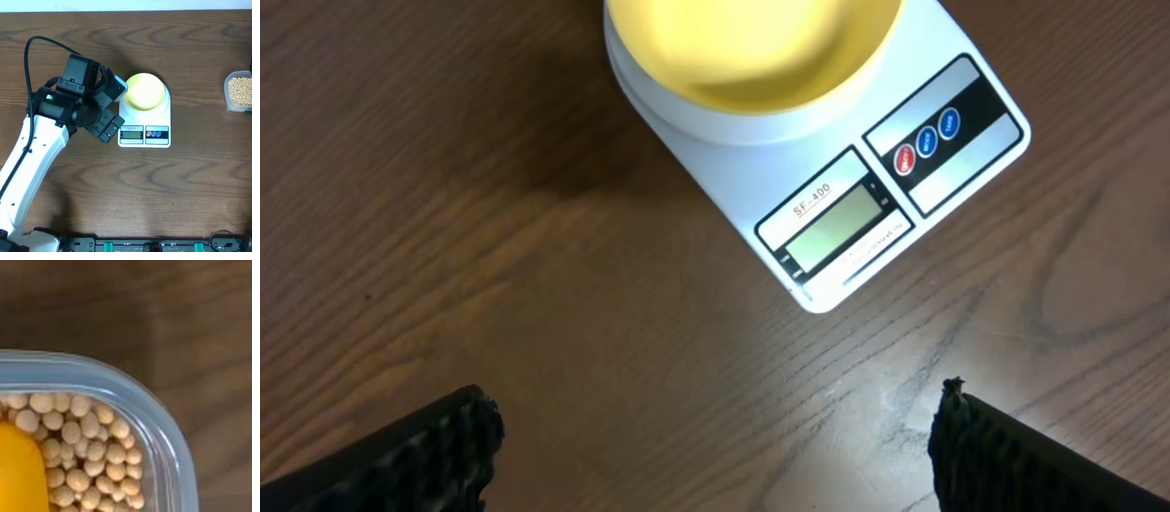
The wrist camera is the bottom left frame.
[request] For my depth test, please say which of the spot at 24,307 and the spot at 43,485 is the farther object.
[reply] spot at 24,307
[request] I'd like the distance from the camera to the spot at 249,500. Use meters. Just the number.
[reply] 0.258
[request] Tell me the distance from the viewpoint to the spot at 194,444. Use meters. Just the number.
[reply] 0.248
[request] Is the spot at 52,262 located more distant from the camera compared to the spot at 101,495?
[reply] yes
[request] Estimate the distance that separates the spot at 194,444 and the spot at 101,495. Use meters. Just the number.
[reply] 0.074
